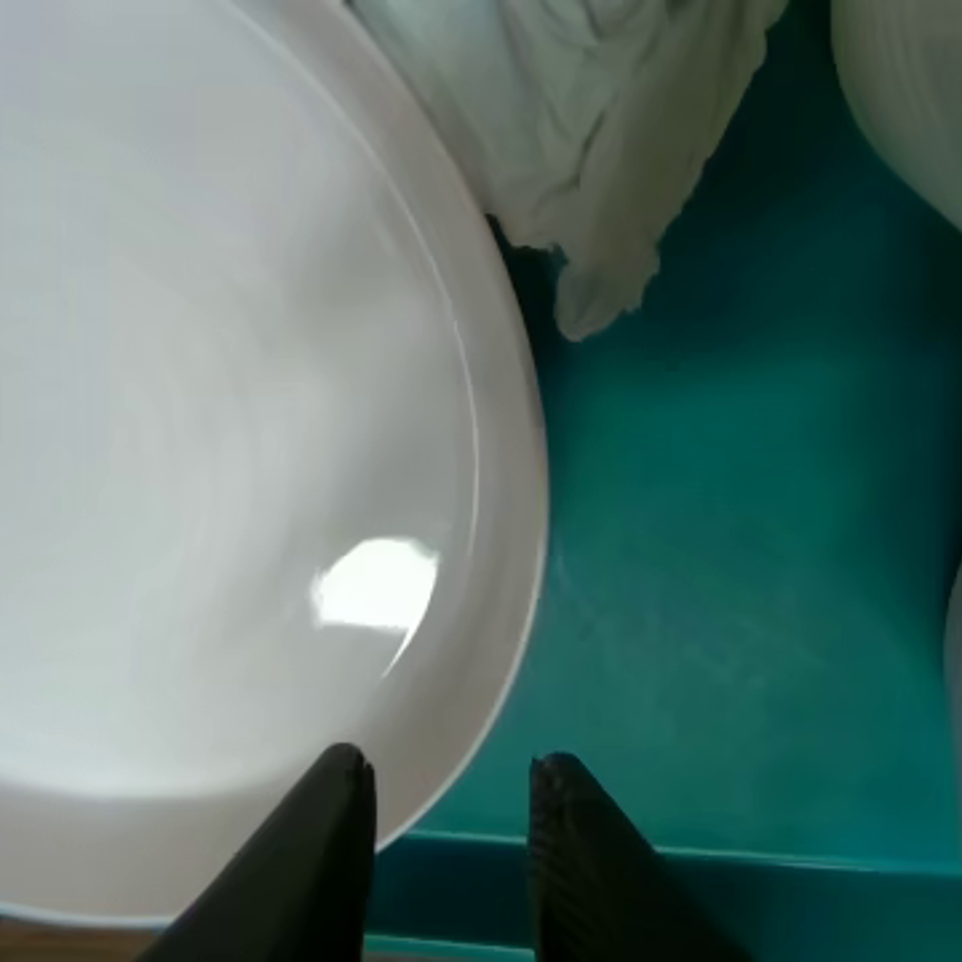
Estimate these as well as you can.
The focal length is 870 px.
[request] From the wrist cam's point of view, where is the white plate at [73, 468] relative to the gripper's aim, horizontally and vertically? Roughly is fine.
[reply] 64 mm to the left and 10 mm up, roughly.
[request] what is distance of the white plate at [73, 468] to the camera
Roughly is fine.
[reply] Maybe 147 mm.
